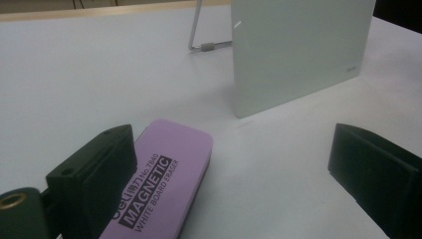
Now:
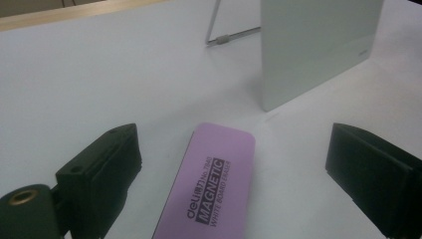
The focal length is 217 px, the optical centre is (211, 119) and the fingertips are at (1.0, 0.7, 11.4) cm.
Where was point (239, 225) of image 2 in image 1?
[169, 233]
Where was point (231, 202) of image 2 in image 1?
[166, 206]
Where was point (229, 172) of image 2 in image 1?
[174, 172]
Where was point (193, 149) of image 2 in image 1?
[140, 145]
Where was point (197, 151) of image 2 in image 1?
[144, 147]
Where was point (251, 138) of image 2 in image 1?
[208, 139]
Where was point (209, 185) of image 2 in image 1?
[147, 184]
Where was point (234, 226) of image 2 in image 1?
[163, 233]
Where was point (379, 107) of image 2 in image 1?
[366, 123]
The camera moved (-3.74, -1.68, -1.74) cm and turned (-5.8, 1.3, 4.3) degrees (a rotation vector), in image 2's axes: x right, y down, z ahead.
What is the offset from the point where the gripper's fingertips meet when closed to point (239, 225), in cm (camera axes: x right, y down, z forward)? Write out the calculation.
Same point in image 1: (169, 233)
Lens distortion: small
Corrected for the turn = (169, 233) rotated by (5.8, -1.3, -4.3) degrees = (173, 210)
Parallax in x = 173 − 239 = -66 px
Pixels from centre = 173 − 211 = -38 px
Depth = (focal length × move right − pixels from centre × move ahead) / parallax = (217 × (-3.74) − (-38) × (-1.74)) / (-66) = (-811.58 − 66.12) / (-66) = -877.7 / (-66) = 13.3 cm
Right of the camera = (x − centre x) × depth / focal length = (239 − 211) × 13.3 / 217 = 1.7 cm
Down from the camera = (y − centre y) × depth / focal length = (225 − 119) × 13.3 / 217 = 6.5 cm
From the fingertips = (right, down, depth) − fingertips = (1.7, 6.5, 13.3) − (1.0, 0.7, 11.4) = (0.7, 5.8, 1.9) cm
Between the fingers? no
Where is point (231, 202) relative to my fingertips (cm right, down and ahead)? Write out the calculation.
Same point in image 1: (166, 206)
Lens distortion: small
Corrected for the turn = (166, 206) rotated by (5.8, -1.3, -4.3) degrees = (168, 185)
Parallax in x = 168 − 231 = -63 px
Pixels from centre = 168 − 211 = -43 px
Depth = (focal length × move right − pixels from centre × move ahead) / parallax = (217 × (-3.74) − (-43) × (-1.74)) / (-63) = (-811.58 − 74.82) / (-63) = -886.4 / (-63) = 14.1 cm
Right of the camera = (x − centre x) × depth / focal length = (231 − 211) × 14.1 / 217 = 1.3 cm
Down from the camera = (y − centre y) × depth / focal length = (202 − 119) × 14.1 / 217 = 5.4 cm
From the fingertips = (right, down, depth) − fingertips = (1.3, 5.4, 14.1) − (1.0, 0.7, 11.4) = (0.3, 4.7, 2.7) cm
Between the fingers? no
